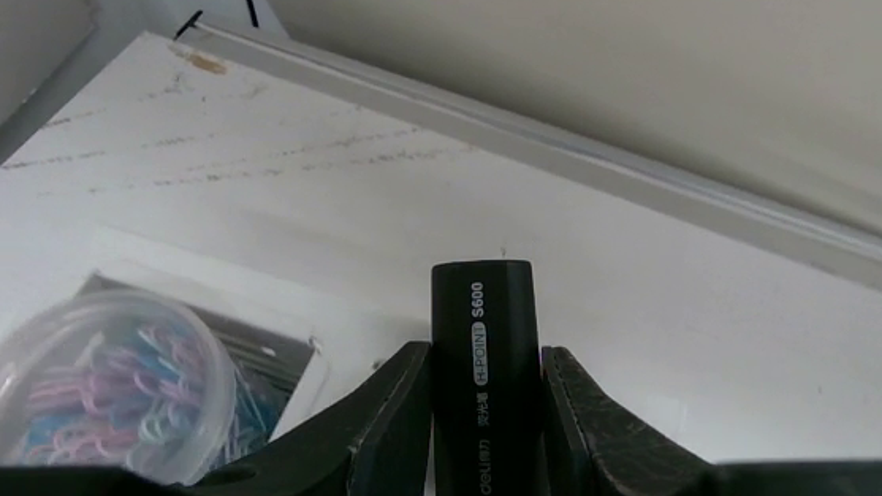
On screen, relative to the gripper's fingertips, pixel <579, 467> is lower.
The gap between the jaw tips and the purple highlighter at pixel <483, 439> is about 2.2 cm.
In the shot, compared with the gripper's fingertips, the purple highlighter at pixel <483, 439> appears lower.
